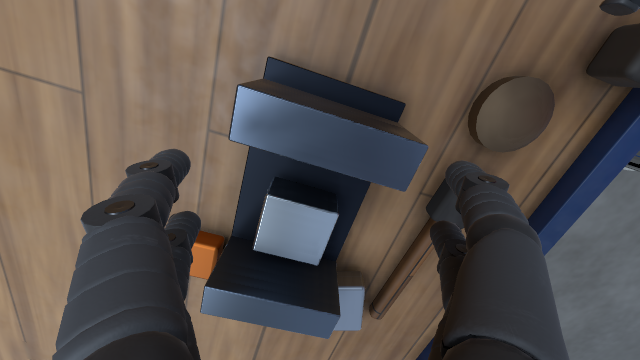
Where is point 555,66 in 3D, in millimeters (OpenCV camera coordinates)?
(234, -113, 246)

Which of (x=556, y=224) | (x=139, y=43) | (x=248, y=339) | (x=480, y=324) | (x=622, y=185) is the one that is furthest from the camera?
(x=622, y=185)

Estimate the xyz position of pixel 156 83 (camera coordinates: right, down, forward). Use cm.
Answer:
(-16.8, -9.9, 25.3)

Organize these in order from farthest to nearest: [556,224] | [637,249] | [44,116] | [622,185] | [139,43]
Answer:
[637,249]
[622,185]
[556,224]
[44,116]
[139,43]

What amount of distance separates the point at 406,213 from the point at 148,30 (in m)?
0.34

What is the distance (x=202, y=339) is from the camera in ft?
1.40

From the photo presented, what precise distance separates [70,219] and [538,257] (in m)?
0.46

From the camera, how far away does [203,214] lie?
0.32 metres

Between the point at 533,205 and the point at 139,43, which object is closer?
the point at 139,43

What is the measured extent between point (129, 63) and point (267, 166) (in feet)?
0.55

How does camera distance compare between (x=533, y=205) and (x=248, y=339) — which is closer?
(x=533, y=205)

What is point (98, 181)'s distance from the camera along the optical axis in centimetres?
30.1

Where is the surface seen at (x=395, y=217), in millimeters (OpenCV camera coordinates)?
(98, 49, 321)

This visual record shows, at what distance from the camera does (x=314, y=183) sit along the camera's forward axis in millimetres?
279

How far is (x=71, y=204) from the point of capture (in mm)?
314

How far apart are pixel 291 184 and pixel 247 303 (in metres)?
0.13

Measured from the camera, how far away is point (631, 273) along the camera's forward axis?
1494 mm

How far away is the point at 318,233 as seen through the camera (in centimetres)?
25.3

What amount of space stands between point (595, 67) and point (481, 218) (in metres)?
0.29

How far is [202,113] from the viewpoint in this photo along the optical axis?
26.6 cm

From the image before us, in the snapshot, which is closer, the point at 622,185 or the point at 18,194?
the point at 18,194

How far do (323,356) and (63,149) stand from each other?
19.42 inches

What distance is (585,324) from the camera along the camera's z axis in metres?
1.69
